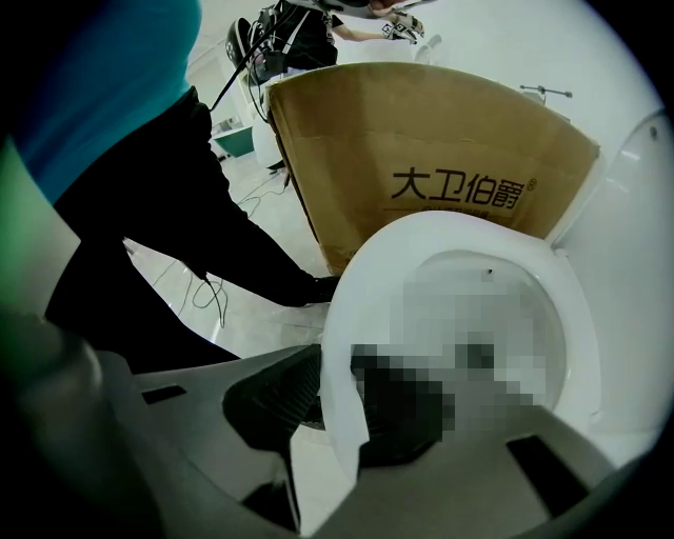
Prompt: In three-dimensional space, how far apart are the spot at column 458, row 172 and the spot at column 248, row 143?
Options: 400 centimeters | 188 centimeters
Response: 400 centimeters

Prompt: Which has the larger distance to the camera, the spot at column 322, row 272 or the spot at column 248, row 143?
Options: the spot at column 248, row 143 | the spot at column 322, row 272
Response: the spot at column 248, row 143

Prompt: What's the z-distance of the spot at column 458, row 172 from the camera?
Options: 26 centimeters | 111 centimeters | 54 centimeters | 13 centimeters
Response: 26 centimeters

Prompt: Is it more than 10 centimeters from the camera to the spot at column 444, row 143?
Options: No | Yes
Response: Yes

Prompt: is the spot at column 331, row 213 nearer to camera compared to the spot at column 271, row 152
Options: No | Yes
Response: Yes

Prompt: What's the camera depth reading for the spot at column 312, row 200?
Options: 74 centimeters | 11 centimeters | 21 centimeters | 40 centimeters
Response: 40 centimeters

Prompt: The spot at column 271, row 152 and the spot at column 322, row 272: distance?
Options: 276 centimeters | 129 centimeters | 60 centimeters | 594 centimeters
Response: 129 centimeters

